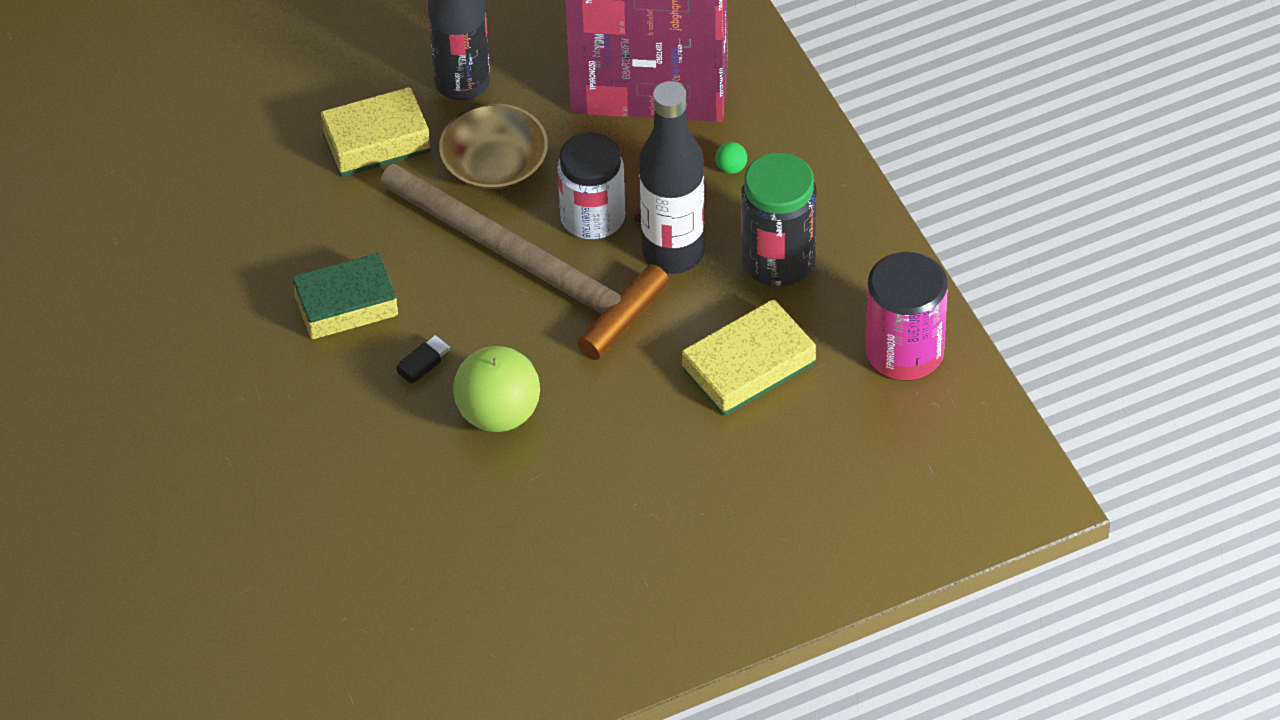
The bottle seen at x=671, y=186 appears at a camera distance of 4.38m.
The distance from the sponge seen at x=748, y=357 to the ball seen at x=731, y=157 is 0.24m.
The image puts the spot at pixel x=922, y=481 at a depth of 4.33m.
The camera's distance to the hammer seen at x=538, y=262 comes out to 4.47m.
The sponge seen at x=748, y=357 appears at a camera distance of 4.38m.
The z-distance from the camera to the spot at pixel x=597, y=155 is 4.45m.
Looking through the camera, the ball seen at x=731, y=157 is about 4.53m away.
